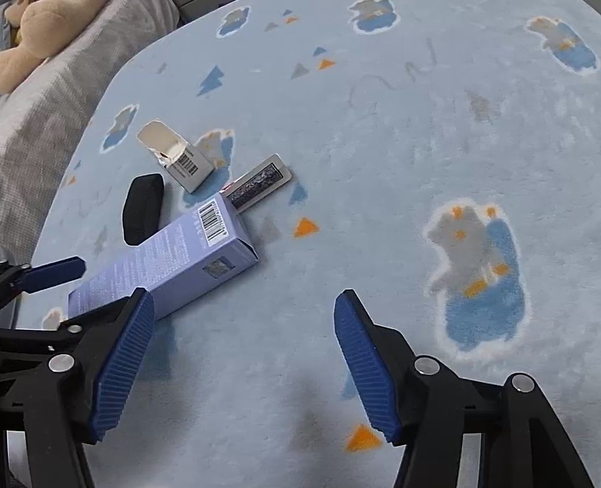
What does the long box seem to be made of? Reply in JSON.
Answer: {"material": "cardboard"}
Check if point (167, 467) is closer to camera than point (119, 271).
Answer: Yes.
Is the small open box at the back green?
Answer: No, it's white.
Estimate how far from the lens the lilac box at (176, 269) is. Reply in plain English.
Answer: The distance between the camera and the lilac box at (176, 269) comes out to 204 millimeters.
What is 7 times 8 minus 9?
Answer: 7 times 8 minus 9 is 47.
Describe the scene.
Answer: A few small items, including a long purple-blue box, a small open white box and a black object, lie on a pale blue patterned surface. Black gripper fingers with ridged blue pads reach in from the bottom. Part of a plush toy shows in the upper left corner.
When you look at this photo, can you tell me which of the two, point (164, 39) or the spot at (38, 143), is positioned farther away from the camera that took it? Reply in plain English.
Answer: Of the pair point (164, 39) and the spot at (38, 143), the one farther out is the spot at (38, 143).
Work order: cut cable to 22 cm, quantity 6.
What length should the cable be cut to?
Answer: 22 cm.
